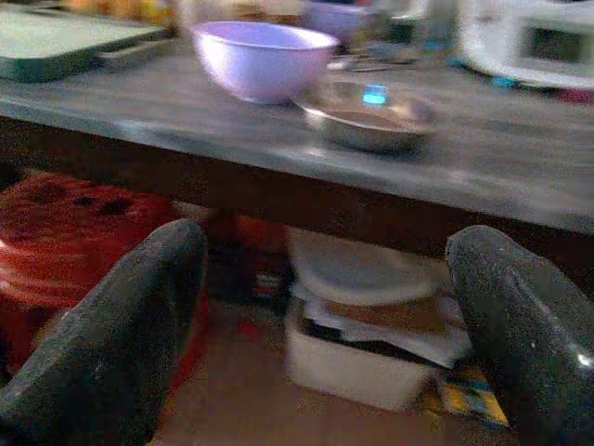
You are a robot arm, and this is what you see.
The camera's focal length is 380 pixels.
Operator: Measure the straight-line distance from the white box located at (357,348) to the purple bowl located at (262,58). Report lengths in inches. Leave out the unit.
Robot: 22.1
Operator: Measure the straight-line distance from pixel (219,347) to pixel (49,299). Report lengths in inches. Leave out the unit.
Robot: 17.7
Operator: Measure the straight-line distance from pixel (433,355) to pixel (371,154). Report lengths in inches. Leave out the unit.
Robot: 20.3
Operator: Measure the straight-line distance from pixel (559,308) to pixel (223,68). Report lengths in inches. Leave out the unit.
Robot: 13.8
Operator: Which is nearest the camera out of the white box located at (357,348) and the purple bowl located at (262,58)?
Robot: purple bowl
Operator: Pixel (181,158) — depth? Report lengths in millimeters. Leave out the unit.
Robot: 334
